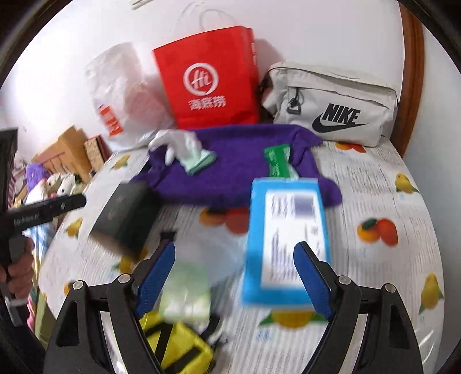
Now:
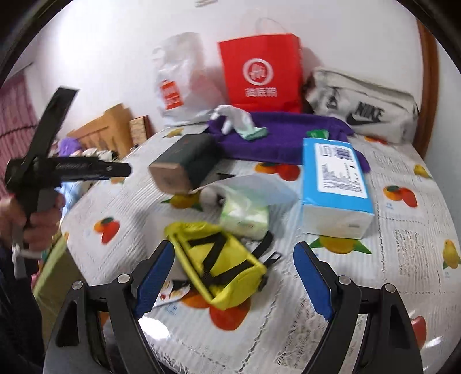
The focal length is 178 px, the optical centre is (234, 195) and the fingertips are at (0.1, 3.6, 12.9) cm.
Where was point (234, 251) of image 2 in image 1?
[181, 338]
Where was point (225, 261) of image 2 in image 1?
[173, 350]
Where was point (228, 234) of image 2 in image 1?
[172, 321]
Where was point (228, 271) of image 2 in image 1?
[177, 361]
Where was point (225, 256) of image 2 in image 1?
[173, 345]
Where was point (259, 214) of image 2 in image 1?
[200, 300]
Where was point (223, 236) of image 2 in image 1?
[168, 324]
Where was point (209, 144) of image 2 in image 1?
[146, 195]
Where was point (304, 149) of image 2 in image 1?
[252, 203]
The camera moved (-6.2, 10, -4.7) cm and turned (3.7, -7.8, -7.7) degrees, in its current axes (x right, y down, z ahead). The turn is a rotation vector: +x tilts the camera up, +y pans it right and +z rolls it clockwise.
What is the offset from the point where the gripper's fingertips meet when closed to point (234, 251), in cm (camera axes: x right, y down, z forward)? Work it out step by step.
In image 1: (181, 338)
Lens distortion: too large to triangulate
Depth by eye ≈ 19.1 cm
Right of the camera ≈ 0.1 cm
Down from the camera ≈ 6.3 cm
Offset = (right, down, depth) - fingertips = (0.1, 6.3, 19.1) - (0.1, 3.6, 12.9) = (0.0, 2.7, 6.2) cm
If I closed now, would that point be between the fingertips? no
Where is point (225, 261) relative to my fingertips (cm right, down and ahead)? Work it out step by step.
In image 1: (173, 350)
Lens distortion: too large to triangulate
Depth by eye ≈ 17.8 cm
Right of the camera ≈ -1.0 cm
Down from the camera ≈ 6.9 cm
Offset = (right, down, depth) - fingertips = (-1.0, 6.9, 17.8) - (0.1, 3.6, 12.9) = (-1.1, 3.3, 4.9) cm
If I closed now, would that point be between the fingertips? no
